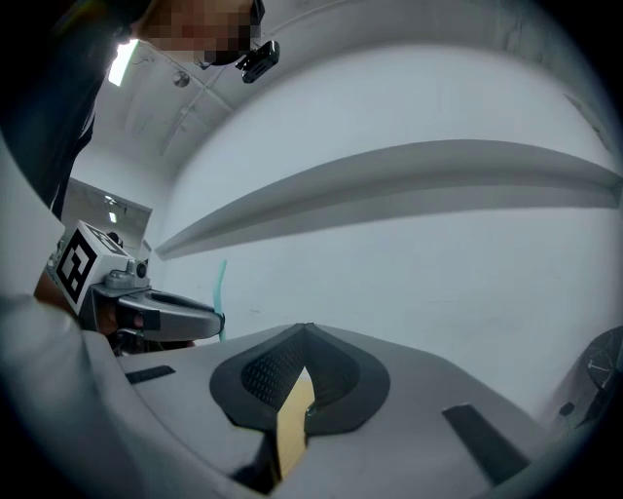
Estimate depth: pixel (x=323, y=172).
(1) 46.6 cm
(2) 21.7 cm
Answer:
(1)
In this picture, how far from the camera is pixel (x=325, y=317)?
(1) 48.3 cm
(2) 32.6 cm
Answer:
(1)
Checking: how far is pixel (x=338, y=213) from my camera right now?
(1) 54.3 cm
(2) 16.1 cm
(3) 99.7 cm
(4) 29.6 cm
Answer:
(1)
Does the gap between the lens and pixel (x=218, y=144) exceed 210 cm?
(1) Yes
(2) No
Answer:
(2)
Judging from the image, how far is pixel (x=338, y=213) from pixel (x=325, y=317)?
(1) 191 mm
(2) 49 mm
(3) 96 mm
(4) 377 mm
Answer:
(4)
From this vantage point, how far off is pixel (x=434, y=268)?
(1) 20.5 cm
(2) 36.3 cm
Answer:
(2)
